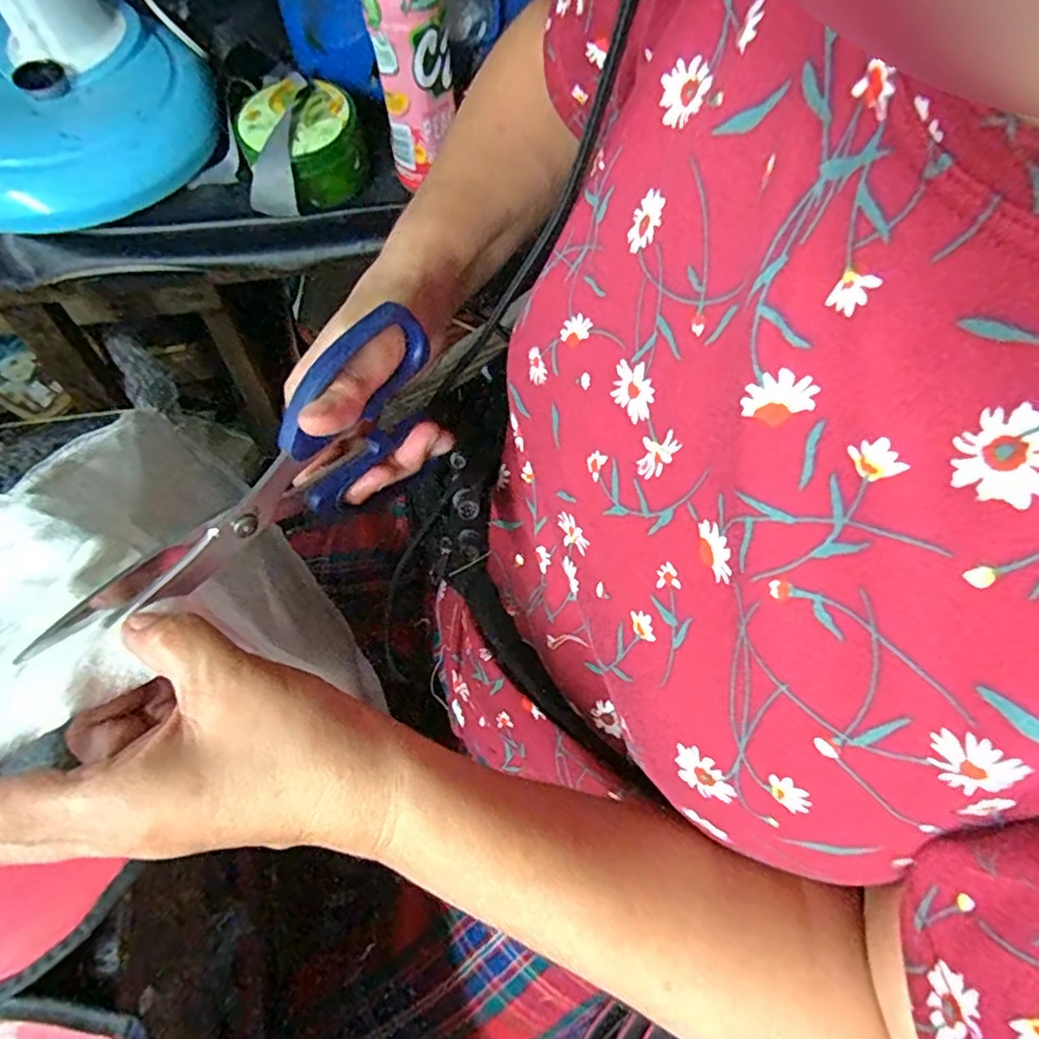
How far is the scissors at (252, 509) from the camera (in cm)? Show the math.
Opposite edges: (25, 661), (388, 304)
True size parallel to the image plane ≈ 20.7 cm
Apparent size = sqrt((388 - 25)^2 + (661 - 304)^2) = 509 px
Focal length ≈ 620 px
Distance from the camera = focal length * true size / apparent size = 620 * 20.7 / 509 = 25.2 cm
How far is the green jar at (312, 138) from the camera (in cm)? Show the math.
Opposite edges: (298, 80), (298, 209)
True size parallel to the image plane ≈ 11.6 cm
Apparent size = 209 - 80 = 129 px
Distance from the camera = focal length * true size / apparent size = 620 * 11.6 / 129 = 55.8 cm
